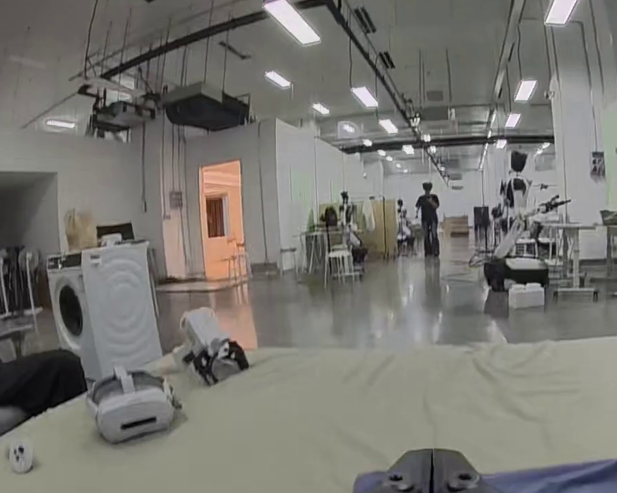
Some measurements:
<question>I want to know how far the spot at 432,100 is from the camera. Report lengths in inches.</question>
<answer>297.8 in</answer>
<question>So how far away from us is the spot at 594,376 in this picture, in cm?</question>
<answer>62.6 cm</answer>
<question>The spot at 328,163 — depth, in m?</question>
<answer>7.938 m</answer>
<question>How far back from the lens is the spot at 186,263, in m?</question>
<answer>7.867 m</answer>
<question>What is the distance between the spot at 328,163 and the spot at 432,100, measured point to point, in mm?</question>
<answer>2549 mm</answer>
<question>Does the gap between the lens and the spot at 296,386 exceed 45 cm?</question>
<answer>Yep</answer>
